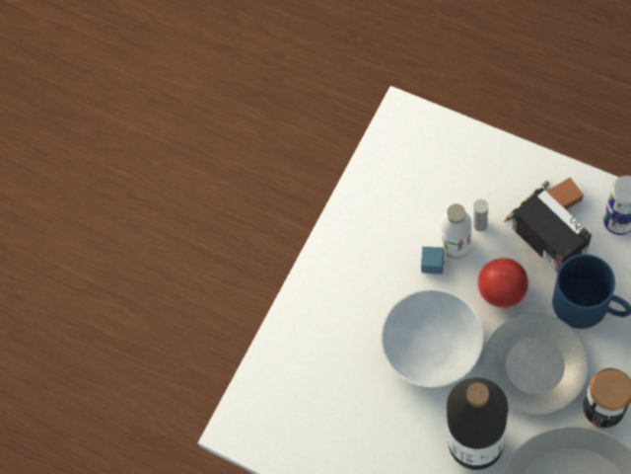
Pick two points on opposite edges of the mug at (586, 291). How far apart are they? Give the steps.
Actual span ≈ 12.1 cm
Endpoints: (576, 255), (596, 324)
Span in the image = √((596 − 576)² + (324 − 255)²) = 72 px
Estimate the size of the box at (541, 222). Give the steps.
Actual span ≈ 12.1 cm
Endpoints: (522, 203), (575, 255)
Span in the image = √((575 − 522)² + (255 − 203)²) = 74 px
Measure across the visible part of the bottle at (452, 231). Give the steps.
Actual span ≈ 4.8 cm
Endpoints: (442, 231), (471, 231)
Span in the image = 471 − 442 = 29 px
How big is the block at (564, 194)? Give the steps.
Actual span ≈ 4.4 cm
Endpoints: (556, 201), (577, 185)
Span in the image = √((577 − 556)² + (201 − 185)²) = 26 px
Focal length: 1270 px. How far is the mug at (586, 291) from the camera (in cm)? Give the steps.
Depth = focal length × actual span / span in the image = 1270 × 12.1 / 72 = 213.4 cm
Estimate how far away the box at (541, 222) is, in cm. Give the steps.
Depth = focal length × actual span / span in the image = 1270 × 12.1 / 74 = 207.7 cm
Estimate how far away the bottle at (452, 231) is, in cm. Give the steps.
Depth = focal length × actual span / span in the image = 1270 × 4.8 / 29 = 210.2 cm
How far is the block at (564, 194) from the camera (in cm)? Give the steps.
Depth = focal length × actual span / span in the image = 1270 × 4.4 / 26 = 214.9 cm
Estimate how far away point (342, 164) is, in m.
3.105
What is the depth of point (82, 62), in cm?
329.3
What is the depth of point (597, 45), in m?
3.148
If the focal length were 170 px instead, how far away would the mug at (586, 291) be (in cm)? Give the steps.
Depth = focal length × actual span / span in the image = 170 × 12.1 / 72 = 28.6 cm
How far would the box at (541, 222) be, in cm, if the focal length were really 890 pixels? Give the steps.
Depth = focal length × actual span / span in the image = 890 × 12.1 / 74 = 145.5 cm
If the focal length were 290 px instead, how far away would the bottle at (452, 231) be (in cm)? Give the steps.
Depth = focal length × actual span / span in the image = 290 × 4.8 / 29 = 48.0 cm
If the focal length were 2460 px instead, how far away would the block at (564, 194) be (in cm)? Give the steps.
Depth = focal length × actual span / span in the image = 2460 × 4.4 / 26 = 416.3 cm
